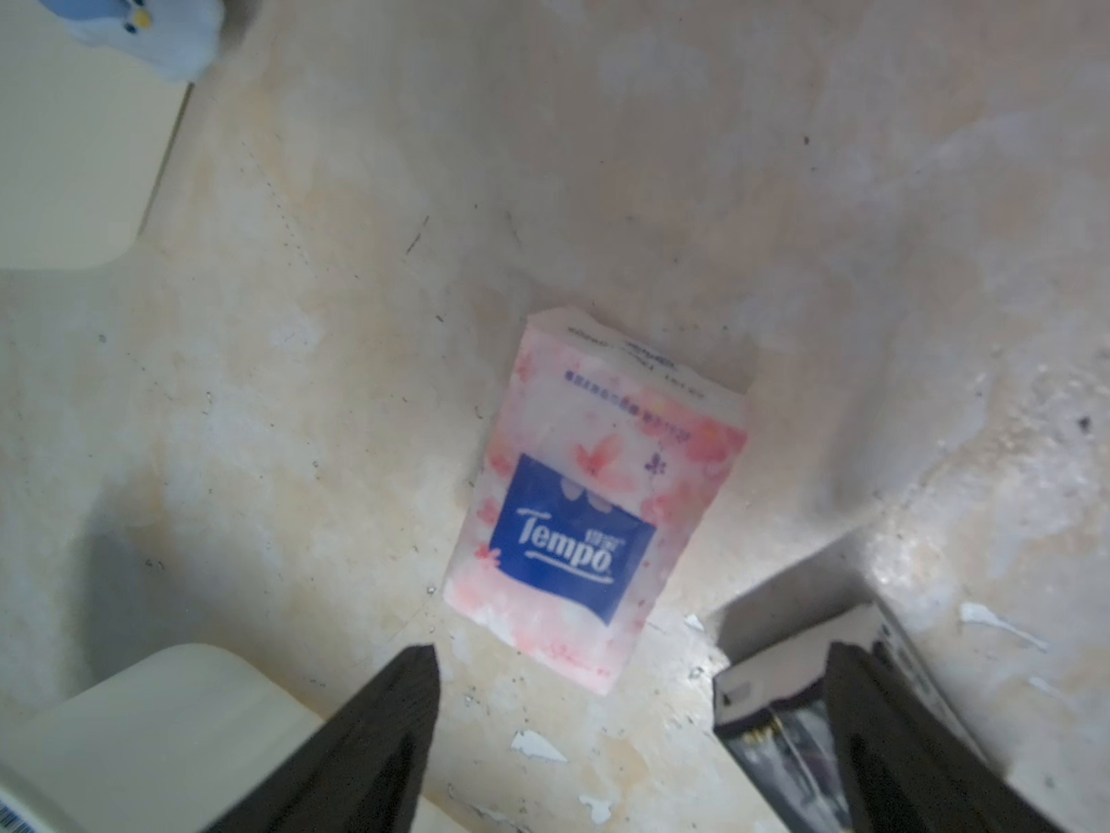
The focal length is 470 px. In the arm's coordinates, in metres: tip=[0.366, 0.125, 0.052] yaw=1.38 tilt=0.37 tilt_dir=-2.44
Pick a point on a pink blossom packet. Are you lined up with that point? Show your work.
Pink blossom packet: pixel (617, 441)
Spot straight below the gripper: (635, 619)
Error right in the picture ≈ -0.005 m
Error up in the picture ≈ 0.041 m
Picture right, in the arm's axes = (cos(yaw), sin(yaw)) = (cos(1.38), sin(1.38)) = (0.190, 0.982)
Picture up, in the arm's axes = (-sin(yaw), cos(yaw)) = (-0.982, 0.190)
Move = error right × picture right + error up × picture up = -0.005 × (0.190, 0.982) + 0.041 × (-0.982, 0.190) = (-0.041, 0.003) m
New position = tip + move = (0.366, 0.125) + (-0.041, 0.003) = (0.325, 0.128) m
Length of the move = √((-0.041)² + 0.003²) = 0.041 m
Lined up (within 0.02 m)? 0.041 ≥ 0.02, so no
